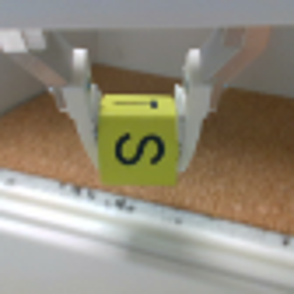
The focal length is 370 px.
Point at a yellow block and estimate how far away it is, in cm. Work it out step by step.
Location: (138, 145)
Opposite edges: (99, 140), (176, 140)
Size in the image = 176 - 99 = 77 px
True size: about 3.5 cm
Depth = focal length * true size / size in the image = 370 * 3.5 / 77 = 16.8 cm
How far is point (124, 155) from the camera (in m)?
0.169
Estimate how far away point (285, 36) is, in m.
0.457
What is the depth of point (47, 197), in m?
0.244
